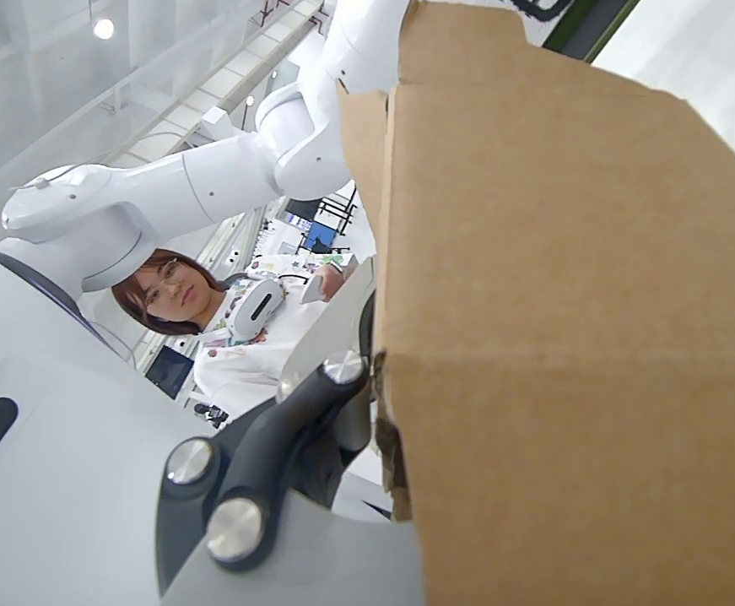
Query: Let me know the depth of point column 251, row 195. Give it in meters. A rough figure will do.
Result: Around 0.47 meters
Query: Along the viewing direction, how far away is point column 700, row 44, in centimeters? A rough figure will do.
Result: Around 26 centimeters
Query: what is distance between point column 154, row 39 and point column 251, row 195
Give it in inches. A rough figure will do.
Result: Around 226 inches
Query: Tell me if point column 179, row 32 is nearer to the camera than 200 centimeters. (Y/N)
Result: N
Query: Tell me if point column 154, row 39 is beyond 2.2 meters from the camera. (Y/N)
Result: Y
